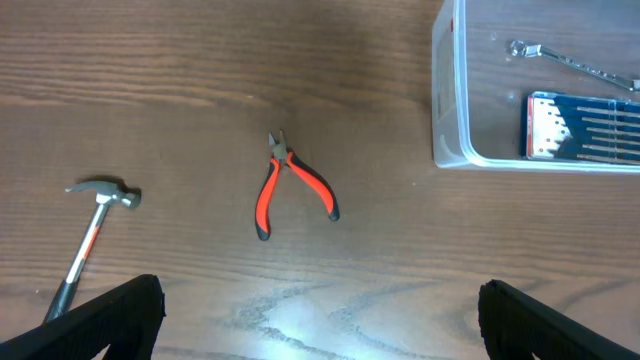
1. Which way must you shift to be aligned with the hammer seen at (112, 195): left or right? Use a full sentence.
To center on the hammer seen at (112, 195), the arm must translate left.
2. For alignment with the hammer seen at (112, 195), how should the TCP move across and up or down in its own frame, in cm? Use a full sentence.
To line the gripper up with the hammer seen at (112, 195) in its own frame, it should move 20.6 centimeters to the left and 8.1 centimeters down.
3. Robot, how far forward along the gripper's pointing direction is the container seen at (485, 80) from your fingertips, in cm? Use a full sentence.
The remaining forward travel before the fingers are even with the container seen at (485, 80) is 29.0 centimeters.
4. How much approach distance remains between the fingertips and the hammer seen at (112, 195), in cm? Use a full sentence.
Only counting the approach direction, the hammer seen at (112, 195) is forward of the fingertip plane by 20.6 centimeters.
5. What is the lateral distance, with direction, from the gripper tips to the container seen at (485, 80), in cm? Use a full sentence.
The lateral offset of the container seen at (485, 80) from the gripper fingertips is 17.7 centimeters to the right.
